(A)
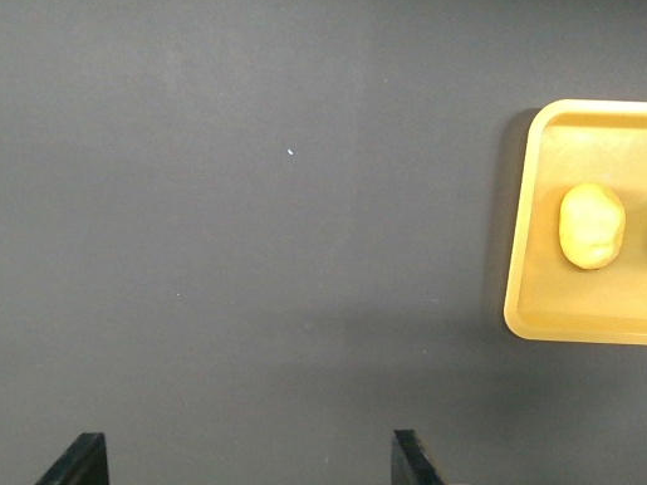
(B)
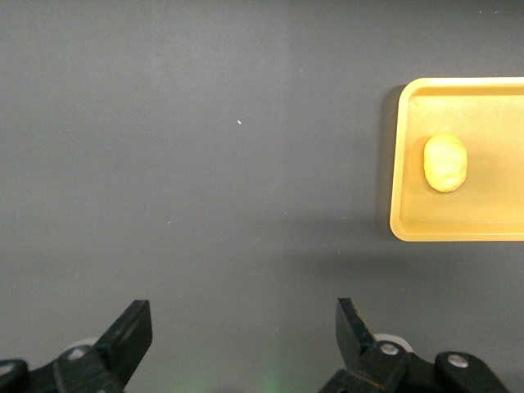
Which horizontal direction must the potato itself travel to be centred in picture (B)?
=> Left.
